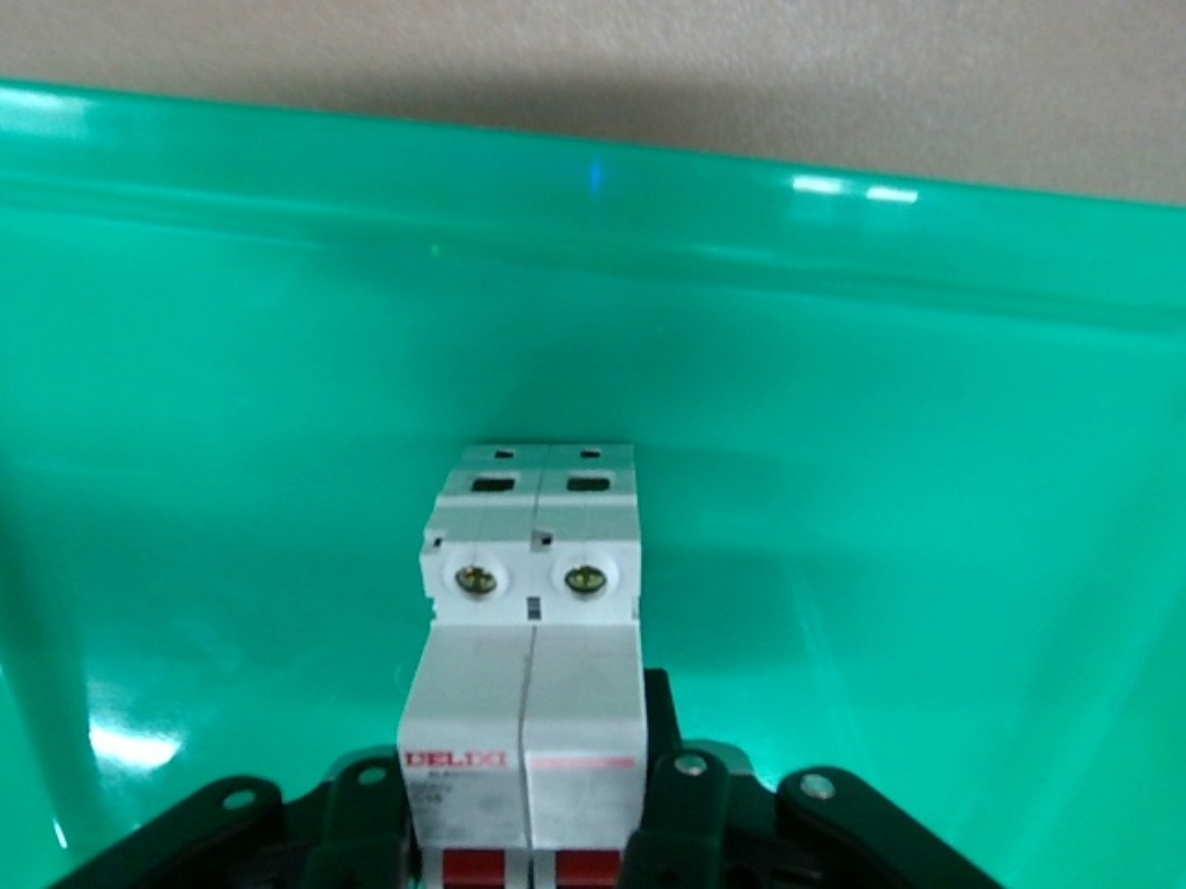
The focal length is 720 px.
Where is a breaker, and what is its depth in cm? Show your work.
Pixel: (525, 713)
Edge pixels: (419, 666), (640, 666)
Apparent size = 640 - 419 = 221 px
Real size: about 3.6 cm
Distance from the camera = focal length * real size / apparent size = 720 * 3.6 / 221 = 11.7 cm
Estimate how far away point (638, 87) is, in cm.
12.6
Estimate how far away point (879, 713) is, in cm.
18.4
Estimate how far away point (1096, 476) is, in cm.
15.1
